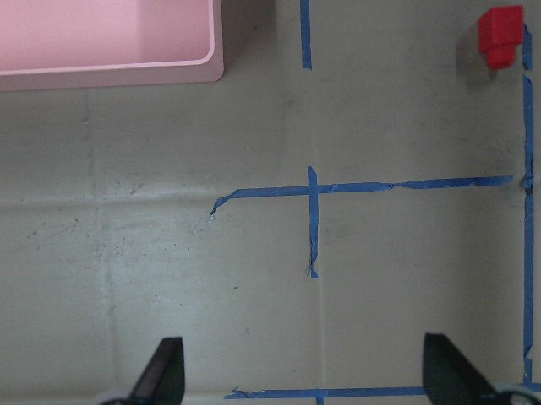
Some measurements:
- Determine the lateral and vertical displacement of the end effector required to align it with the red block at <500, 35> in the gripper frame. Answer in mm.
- right: 218 mm, up: 200 mm
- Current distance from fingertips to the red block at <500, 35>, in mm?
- 393 mm
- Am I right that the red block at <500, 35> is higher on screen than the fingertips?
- yes
